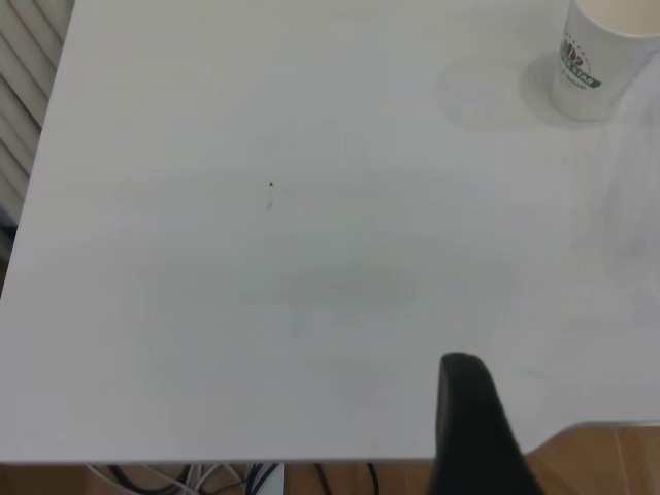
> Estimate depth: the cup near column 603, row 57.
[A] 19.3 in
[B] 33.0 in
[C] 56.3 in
A
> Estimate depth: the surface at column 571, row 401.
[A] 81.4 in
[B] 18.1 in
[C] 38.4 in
B
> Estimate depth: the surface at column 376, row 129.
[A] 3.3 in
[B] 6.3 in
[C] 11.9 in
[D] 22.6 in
D
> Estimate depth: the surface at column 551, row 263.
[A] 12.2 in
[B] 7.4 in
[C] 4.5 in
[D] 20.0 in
D
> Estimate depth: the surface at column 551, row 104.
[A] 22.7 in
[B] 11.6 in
A
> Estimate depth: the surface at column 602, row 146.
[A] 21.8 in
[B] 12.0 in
A
